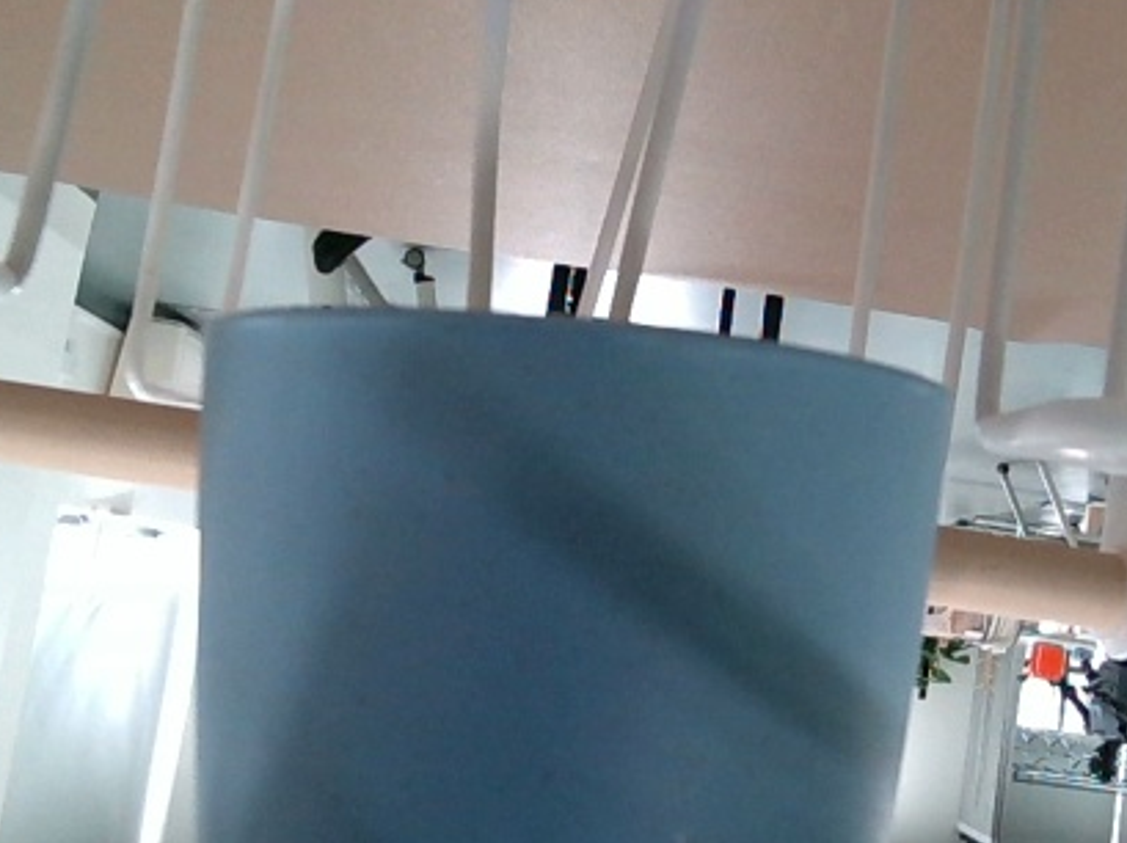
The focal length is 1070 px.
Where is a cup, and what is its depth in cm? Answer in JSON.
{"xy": [569, 590], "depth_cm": 8.6}
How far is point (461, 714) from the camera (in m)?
0.09
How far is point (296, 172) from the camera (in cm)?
50.5
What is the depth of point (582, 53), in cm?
35.4
